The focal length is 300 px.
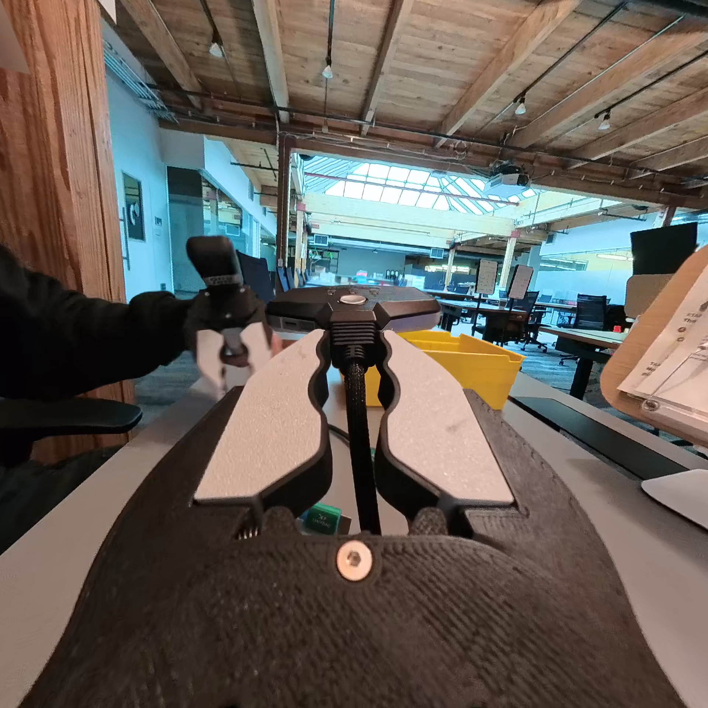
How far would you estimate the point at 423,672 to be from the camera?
3.9 centimetres

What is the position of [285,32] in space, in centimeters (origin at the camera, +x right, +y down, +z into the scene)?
(-74.9, -350.3, 323.4)

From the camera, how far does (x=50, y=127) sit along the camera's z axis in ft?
1.929

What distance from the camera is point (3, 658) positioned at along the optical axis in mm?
146

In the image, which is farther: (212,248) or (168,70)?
(168,70)

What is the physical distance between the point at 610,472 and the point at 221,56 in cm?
506.1

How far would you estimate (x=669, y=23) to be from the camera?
8.802 ft

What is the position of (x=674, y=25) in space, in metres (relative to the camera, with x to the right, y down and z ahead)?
(2.863, -2.925, 2.649)

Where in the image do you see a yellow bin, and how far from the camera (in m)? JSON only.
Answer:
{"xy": [471, 370], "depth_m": 0.482}

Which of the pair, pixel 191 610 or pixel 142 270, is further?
pixel 142 270

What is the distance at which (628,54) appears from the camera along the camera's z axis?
306.1cm

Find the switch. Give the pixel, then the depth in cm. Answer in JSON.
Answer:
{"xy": [354, 306], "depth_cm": 15.7}

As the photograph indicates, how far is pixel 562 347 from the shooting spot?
6.726 feet

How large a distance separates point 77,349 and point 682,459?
847 mm

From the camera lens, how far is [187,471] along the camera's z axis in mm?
68

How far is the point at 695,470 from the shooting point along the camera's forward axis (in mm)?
381

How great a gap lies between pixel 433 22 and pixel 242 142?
3.116 meters

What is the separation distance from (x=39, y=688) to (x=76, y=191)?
90.9 centimetres

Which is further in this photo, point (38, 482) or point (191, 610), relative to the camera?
point (38, 482)
